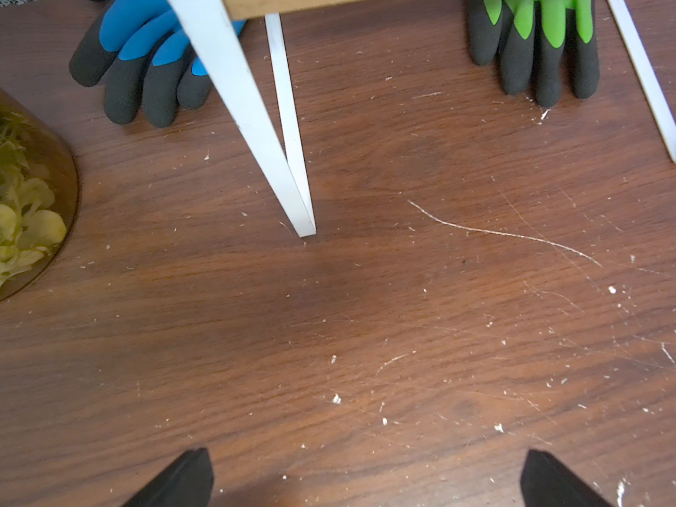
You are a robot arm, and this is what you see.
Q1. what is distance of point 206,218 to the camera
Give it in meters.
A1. ~0.243 m

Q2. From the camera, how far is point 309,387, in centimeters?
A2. ~20.9 cm

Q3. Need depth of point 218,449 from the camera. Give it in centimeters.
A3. ~20.4 cm

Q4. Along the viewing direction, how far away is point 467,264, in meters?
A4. ~0.223 m

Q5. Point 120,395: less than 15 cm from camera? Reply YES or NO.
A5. NO

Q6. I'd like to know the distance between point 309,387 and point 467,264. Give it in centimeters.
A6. ~13.2 cm

